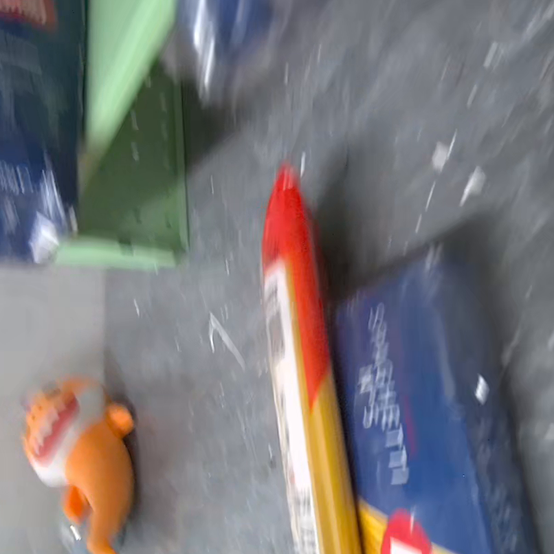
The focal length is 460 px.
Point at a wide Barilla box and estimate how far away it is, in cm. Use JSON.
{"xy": [451, 547], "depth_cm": 17.0}
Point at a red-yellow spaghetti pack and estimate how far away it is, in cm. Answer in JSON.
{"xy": [322, 510], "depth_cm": 19.8}
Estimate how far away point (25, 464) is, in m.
0.673
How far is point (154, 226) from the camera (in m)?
0.434
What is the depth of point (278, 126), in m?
0.333
